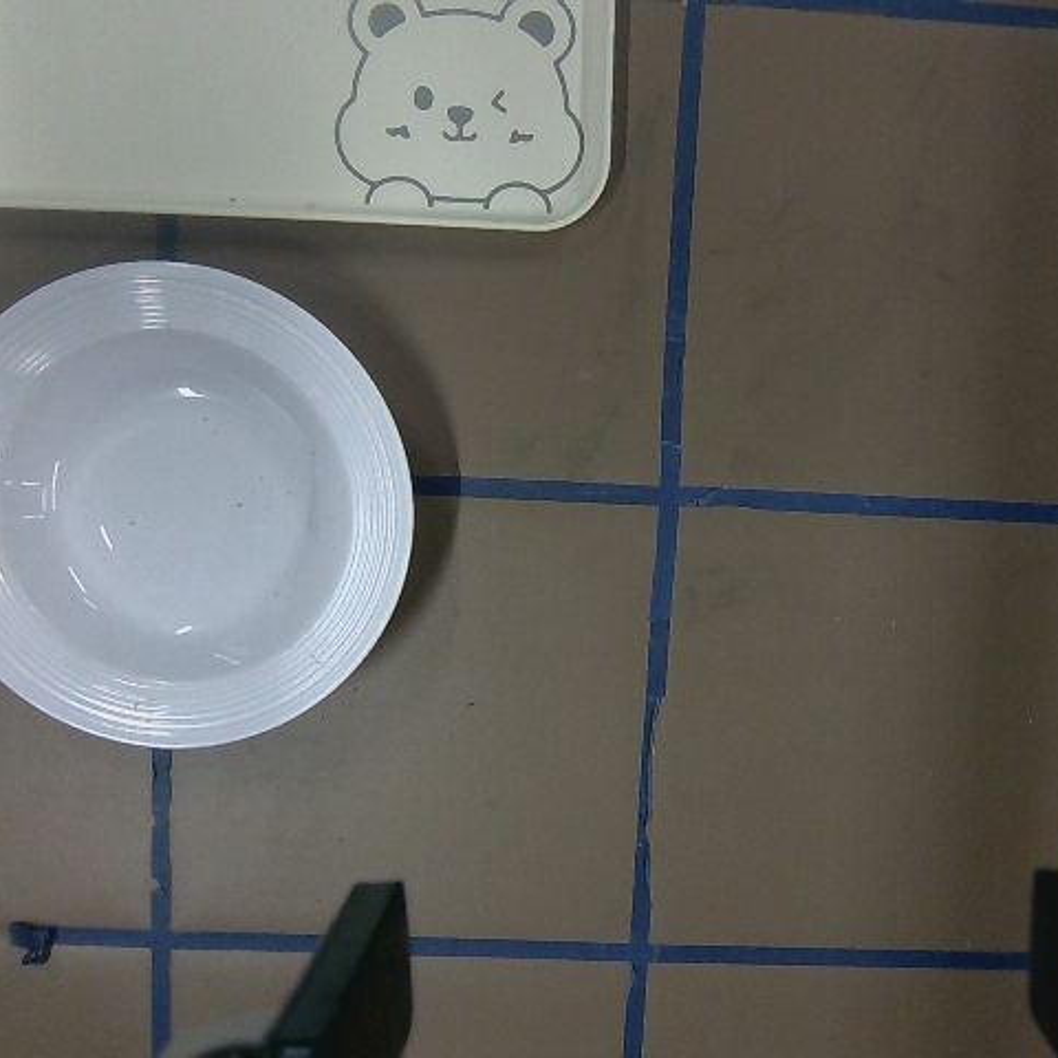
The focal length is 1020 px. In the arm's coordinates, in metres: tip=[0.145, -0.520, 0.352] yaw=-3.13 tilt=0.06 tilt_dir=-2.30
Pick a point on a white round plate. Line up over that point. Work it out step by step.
White round plate: pixel (380, 505)
Going straight down, the gripper lands at: (637, 610)
Offset right in the picture ≈ -0.119 m
Offset up in the picture ≈ 0.055 m
Picture right, in the arm's axes = (cos(yaw), sin(yaw)) = (cos(-3.13), sin(-3.13)) = (-1.000, -0.012)
Picture up, in the arm's axes = (-sin(yaw), cos(yaw)) = (0.012, -1.000)
Move = offset right × picture right + offset up × picture up = -0.119 × (-1.000, -0.012) + 0.055 × (0.012, -1.000) = (0.120, -0.054) m
New position = tip + move = (0.145, -0.520) + (0.120, -0.054) = (0.265, -0.574) m
Length of the move = √(0.120² + (-0.054)²) = 0.132 m
Lined up to begin with (within 0.02 m)? 0.132 ≥ 0.02, so no
